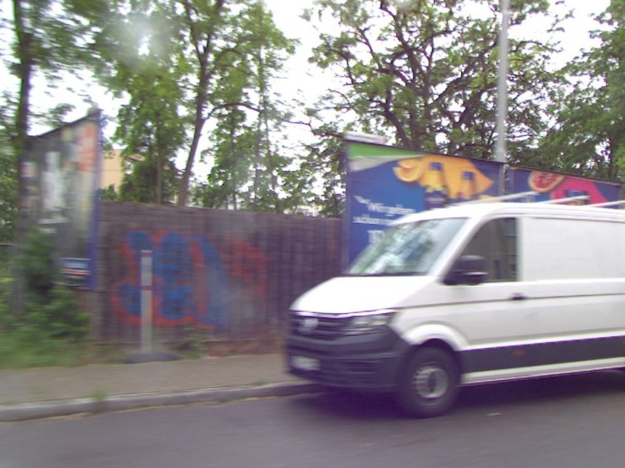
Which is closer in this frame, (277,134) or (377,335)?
(377,335)

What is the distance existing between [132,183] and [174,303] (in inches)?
894

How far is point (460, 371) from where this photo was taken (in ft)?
22.2

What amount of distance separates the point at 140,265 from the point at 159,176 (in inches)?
914

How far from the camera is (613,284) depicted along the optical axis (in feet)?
26.3

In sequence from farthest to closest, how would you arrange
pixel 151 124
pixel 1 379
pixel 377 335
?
pixel 151 124 > pixel 1 379 > pixel 377 335

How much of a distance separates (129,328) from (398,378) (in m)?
4.95

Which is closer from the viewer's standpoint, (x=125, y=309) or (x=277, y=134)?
(x=125, y=309)

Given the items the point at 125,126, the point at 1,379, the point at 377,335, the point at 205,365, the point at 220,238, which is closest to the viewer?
the point at 377,335

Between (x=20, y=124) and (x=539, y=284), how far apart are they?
1198cm

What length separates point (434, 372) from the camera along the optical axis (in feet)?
22.0

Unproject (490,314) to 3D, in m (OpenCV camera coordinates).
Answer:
(1.95, 0.86, 7.03)

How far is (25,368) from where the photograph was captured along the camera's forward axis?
8.68 m

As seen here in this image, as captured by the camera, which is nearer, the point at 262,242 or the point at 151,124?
the point at 262,242

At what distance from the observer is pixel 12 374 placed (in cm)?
815

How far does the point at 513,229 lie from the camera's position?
280 inches

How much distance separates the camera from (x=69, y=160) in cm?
1048

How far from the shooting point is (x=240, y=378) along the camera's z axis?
806cm

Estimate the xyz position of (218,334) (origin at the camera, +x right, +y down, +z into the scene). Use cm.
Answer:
(-153, 158, 1046)

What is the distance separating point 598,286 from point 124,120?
90.0 feet

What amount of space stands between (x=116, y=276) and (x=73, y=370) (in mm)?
1759

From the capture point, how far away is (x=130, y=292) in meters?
9.91

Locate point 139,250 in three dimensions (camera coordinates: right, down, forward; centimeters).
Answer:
(-262, 25, 994)
